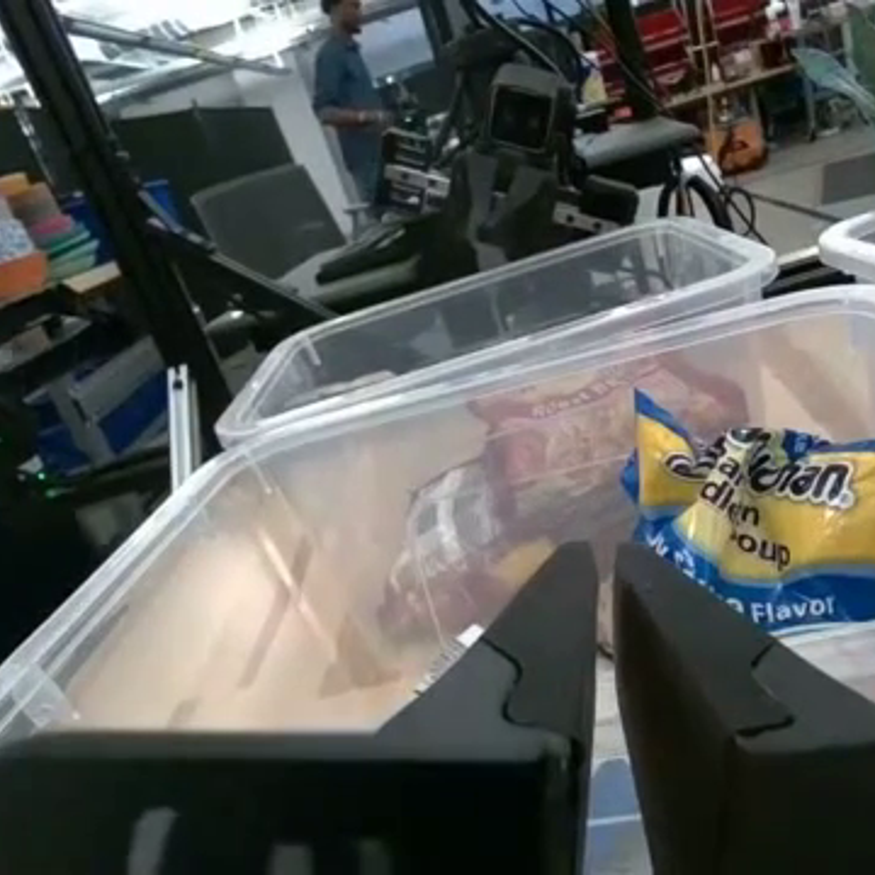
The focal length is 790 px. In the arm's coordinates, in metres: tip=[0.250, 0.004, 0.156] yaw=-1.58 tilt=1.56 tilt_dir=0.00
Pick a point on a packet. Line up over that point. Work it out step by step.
Packet: pixel (813, 523)
Going straight down, the gripper lands at: (657, 740)
Gap right in the picture ≈ 0.052 m
Gap up in the picture ≈ 0.102 m
Picture right, in the arm's axes = (cos(yaw), sin(yaw)) = (cos(-1.58), sin(-1.58)) = (-0.009, -1.000)
Picture up, in the arm's axes = (-sin(yaw), cos(yaw)) = (1.000, -0.009)
Move = gap right × picture right + gap up × picture up = 0.052 × (-0.009, -1.000) + 0.102 × (1.000, -0.009) = (0.102, -0.053) m
Target = tip + move = (0.250, 0.004) + (0.102, -0.053) = (0.352, -0.049) m
Distance to move = √(0.102² + (-0.053)²) = 0.115 m
Already lined up (within 0.02 m)? 0.115 ≥ 0.02, so no
